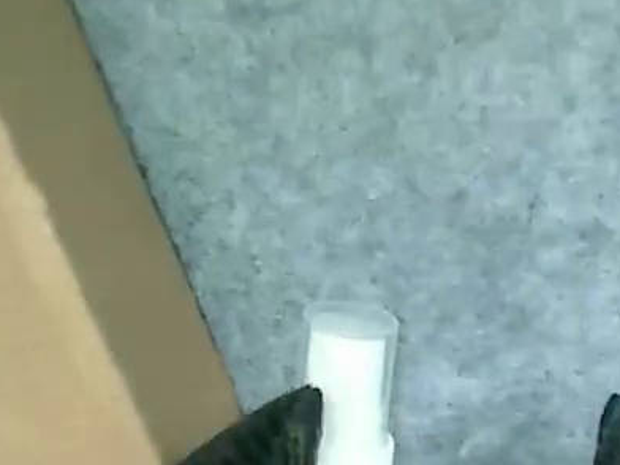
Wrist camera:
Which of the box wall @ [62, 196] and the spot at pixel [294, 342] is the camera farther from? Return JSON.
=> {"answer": "spot at pixel [294, 342]"}
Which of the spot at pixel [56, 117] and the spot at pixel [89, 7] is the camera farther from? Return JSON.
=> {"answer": "spot at pixel [89, 7]"}
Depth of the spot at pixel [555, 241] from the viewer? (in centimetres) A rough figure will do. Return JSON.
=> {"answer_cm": 13}
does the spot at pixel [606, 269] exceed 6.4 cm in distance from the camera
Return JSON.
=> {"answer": true}
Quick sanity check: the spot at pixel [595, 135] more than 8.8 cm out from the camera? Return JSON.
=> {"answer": true}
